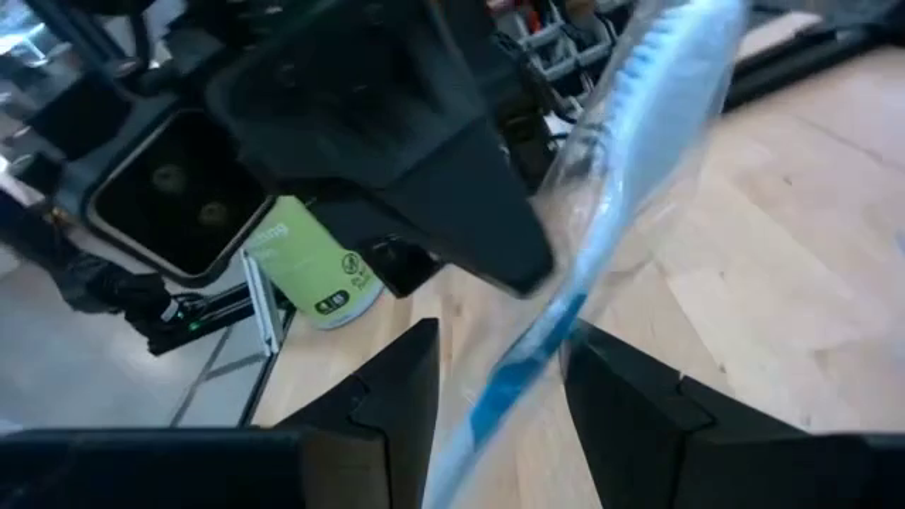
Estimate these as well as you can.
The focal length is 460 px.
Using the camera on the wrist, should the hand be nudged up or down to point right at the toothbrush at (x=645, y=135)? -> up
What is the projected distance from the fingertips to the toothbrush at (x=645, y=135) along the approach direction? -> 0.3 inches
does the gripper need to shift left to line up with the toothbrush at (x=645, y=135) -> no
